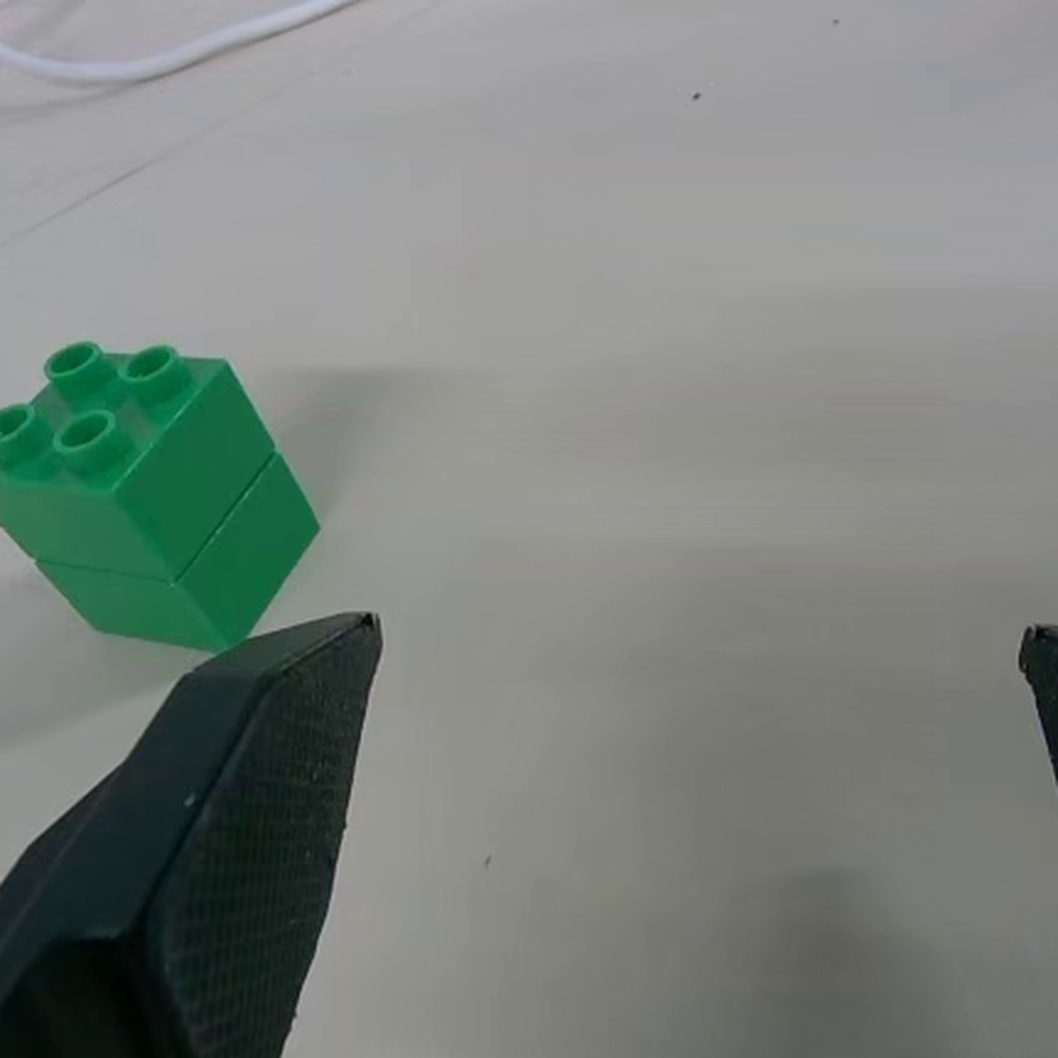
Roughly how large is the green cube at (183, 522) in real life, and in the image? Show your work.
Real span: about 5.2 cm
Edge pixels: (44, 369), (263, 610)
Apparent span = sqrt((263 - 44)^2 + (610 - 369)^2) = 326 px
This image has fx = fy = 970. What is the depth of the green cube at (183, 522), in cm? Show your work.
Distance = focal length * real span / apparent span = 970 * 5.2 / 326 = 15.5 cm
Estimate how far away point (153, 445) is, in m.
0.149
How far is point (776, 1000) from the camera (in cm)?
10.8
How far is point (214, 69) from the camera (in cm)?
39.3
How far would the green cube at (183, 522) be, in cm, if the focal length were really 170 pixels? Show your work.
Distance = focal length * real span / apparent span = 170 * 5.2 / 326 = 2.7 cm
